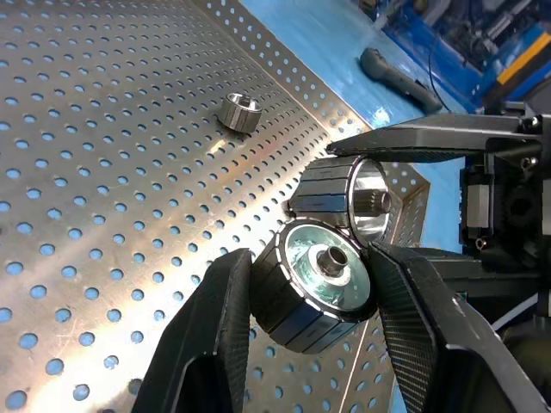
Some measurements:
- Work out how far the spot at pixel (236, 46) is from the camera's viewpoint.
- 39.0 centimetres
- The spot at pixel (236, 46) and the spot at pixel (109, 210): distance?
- 27.8 centimetres
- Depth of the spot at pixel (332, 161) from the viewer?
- 13.2 centimetres
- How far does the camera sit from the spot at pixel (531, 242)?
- 11.9 centimetres
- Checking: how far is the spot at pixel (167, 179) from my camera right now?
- 22.9 centimetres
